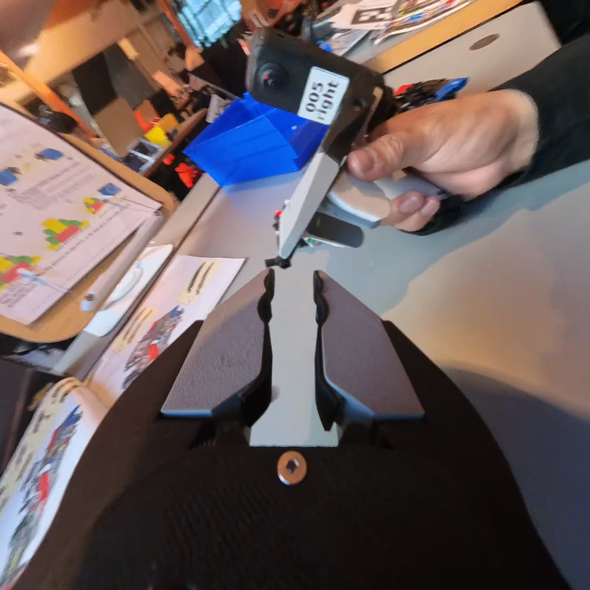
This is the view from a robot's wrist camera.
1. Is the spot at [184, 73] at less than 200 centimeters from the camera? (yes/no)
No
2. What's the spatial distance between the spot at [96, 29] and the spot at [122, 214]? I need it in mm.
Roughly 7784 millimeters in a straight line.
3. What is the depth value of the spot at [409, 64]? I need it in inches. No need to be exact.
Close to 18 inches.
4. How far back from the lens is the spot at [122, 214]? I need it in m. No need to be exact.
That's 0.44 meters.
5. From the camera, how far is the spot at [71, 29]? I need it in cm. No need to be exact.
That's 462 centimeters.
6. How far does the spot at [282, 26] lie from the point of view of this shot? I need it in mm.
3289 millimeters or so.
